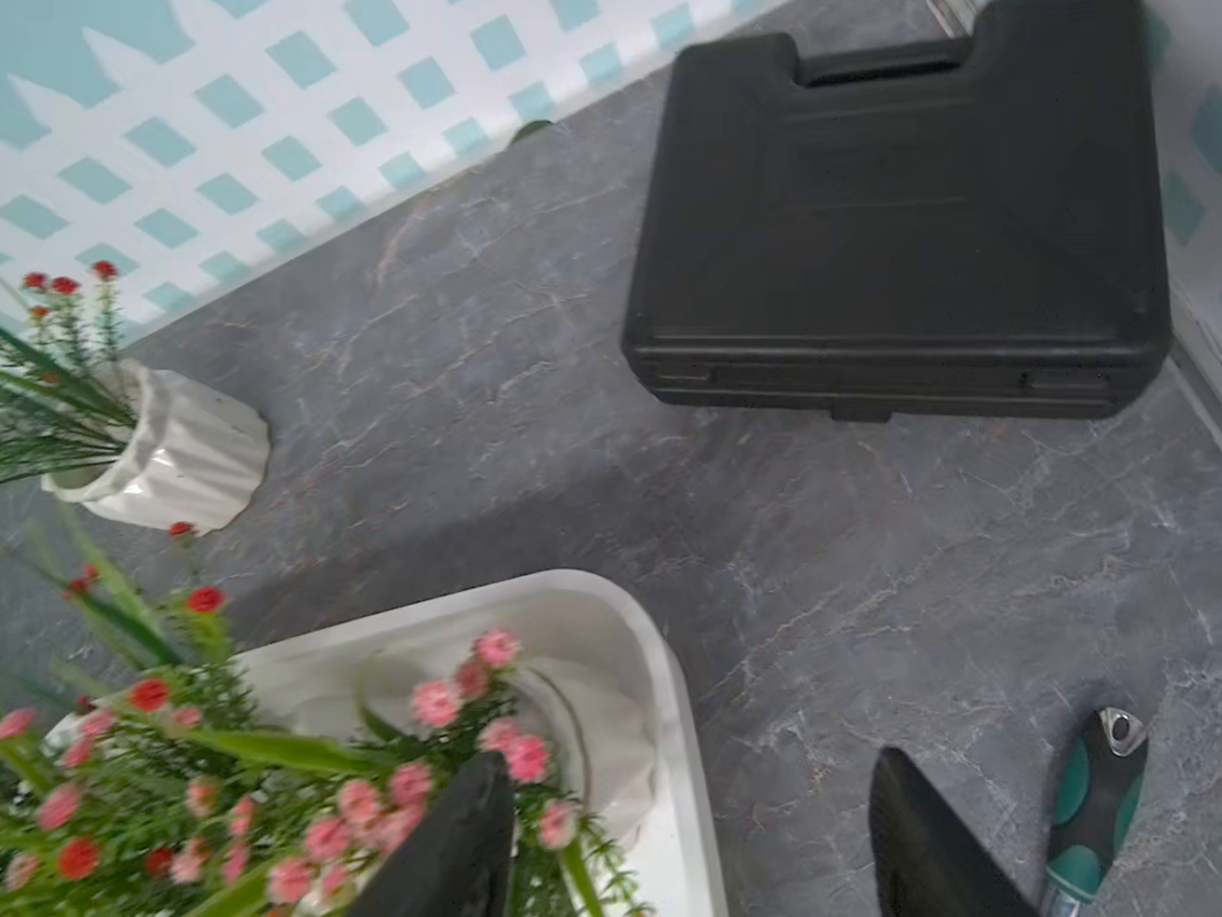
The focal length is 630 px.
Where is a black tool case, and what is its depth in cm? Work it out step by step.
Location: (903, 230)
Endpoints: (640, 242), (1157, 196)
Size in the image = √((1157 - 640)² + (242 - 196)²) = 519 px
Real size ≈ 22.3 cm
Distance from the camera = focal length × real size / size in the image = 630 × 22.3 / 519 = 27.1 cm
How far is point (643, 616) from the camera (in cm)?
24.7
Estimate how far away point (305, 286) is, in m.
0.48
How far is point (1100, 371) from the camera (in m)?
0.24
